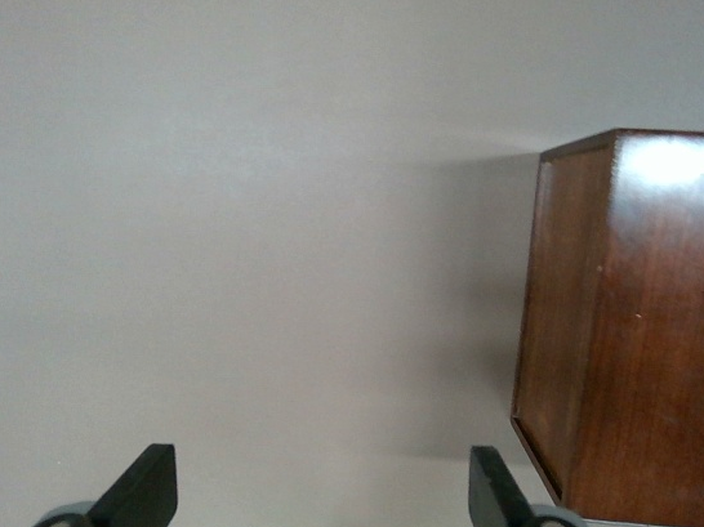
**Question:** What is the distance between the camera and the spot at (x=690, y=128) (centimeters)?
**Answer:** 58.9

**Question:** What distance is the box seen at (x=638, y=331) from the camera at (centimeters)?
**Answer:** 41.4

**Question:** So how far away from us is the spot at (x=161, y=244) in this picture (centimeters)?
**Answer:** 65.7

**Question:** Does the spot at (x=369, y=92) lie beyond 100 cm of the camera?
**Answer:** no

